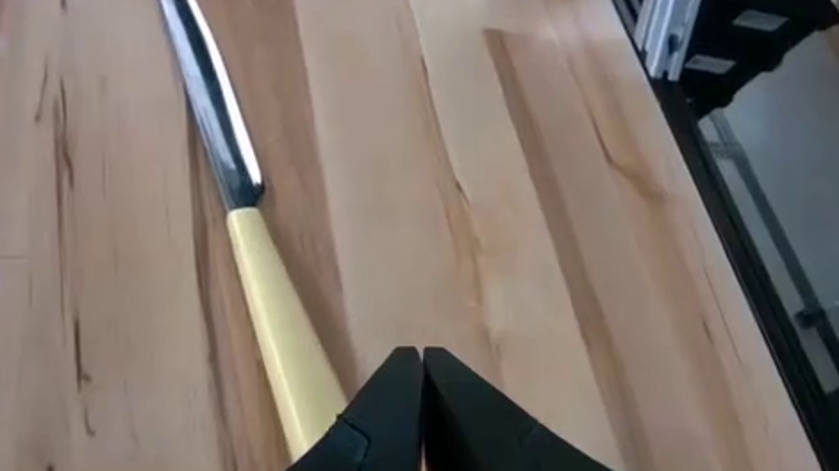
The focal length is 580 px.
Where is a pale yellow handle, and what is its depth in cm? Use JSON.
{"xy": [268, 309], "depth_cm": 16.3}
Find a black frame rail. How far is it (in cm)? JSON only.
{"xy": [741, 247], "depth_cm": 26.3}
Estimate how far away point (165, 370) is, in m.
0.153
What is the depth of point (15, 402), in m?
0.138
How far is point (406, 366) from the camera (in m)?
0.095
